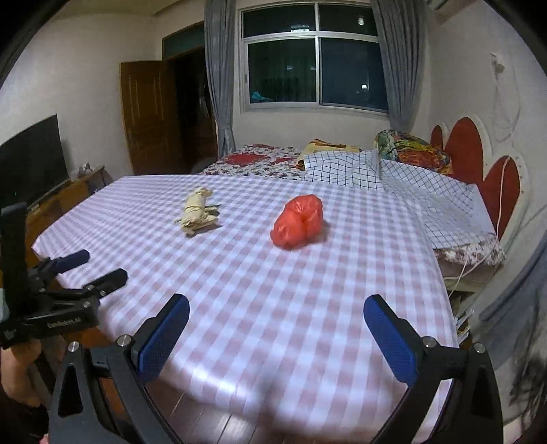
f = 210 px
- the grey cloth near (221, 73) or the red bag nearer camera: the red bag
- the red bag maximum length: 10 cm
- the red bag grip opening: 6 cm
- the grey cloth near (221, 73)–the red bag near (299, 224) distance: 228 cm
